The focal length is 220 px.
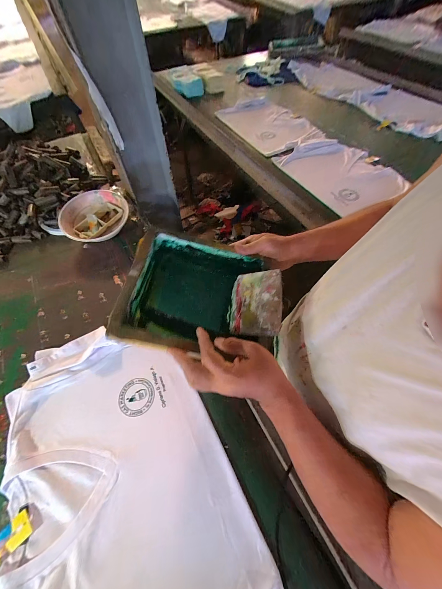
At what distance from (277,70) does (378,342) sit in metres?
1.924

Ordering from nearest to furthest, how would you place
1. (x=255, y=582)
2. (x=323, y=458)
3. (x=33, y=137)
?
(x=323, y=458), (x=255, y=582), (x=33, y=137)

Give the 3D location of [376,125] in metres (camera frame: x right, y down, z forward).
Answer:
(0.749, -0.816, 1.069)

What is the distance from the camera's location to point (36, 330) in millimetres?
542

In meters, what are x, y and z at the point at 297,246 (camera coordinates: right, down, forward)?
(0.159, -0.100, 0.460)

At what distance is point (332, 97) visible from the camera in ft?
4.045

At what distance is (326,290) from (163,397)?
0.381 metres

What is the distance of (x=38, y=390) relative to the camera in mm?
464

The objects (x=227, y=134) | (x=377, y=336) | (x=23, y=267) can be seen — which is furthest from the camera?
(x=227, y=134)

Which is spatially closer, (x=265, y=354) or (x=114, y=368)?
(x=265, y=354)

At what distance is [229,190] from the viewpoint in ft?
6.506

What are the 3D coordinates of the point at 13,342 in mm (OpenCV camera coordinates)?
(-492, 115, 525)

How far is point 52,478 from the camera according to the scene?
39.7cm

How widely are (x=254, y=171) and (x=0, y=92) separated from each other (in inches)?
64.75

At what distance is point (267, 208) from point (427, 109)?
39.38 inches

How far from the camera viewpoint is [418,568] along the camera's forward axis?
0.221m

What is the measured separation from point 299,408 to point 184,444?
0.831ft

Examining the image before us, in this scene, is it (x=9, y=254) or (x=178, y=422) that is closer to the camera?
(x=178, y=422)

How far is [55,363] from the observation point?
19.35 inches

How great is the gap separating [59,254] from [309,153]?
3.438 feet

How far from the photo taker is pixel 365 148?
0.980 metres

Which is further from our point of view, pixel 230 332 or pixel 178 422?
pixel 178 422

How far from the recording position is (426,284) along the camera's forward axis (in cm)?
21.6
